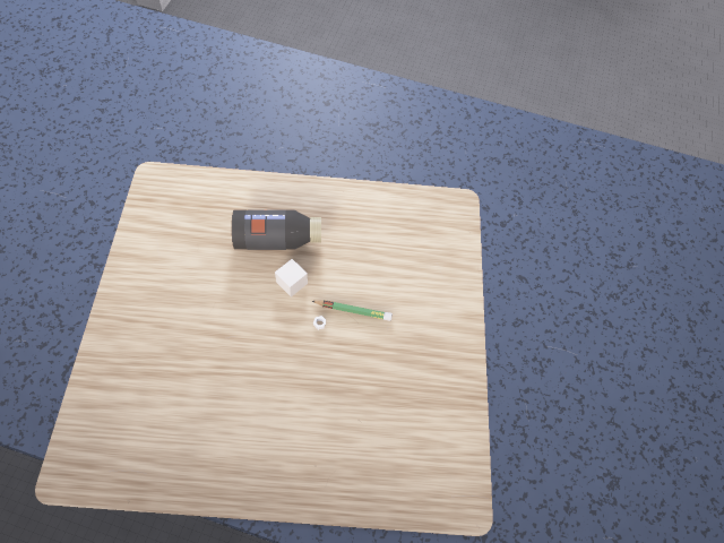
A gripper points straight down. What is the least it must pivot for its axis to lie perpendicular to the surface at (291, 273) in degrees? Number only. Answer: 0
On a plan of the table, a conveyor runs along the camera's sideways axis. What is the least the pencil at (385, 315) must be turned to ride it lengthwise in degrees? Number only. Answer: 11
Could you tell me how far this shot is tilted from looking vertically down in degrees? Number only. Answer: 28
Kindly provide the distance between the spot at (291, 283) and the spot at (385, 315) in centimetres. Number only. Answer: 11
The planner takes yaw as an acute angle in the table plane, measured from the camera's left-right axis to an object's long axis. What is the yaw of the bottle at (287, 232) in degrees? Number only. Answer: 2
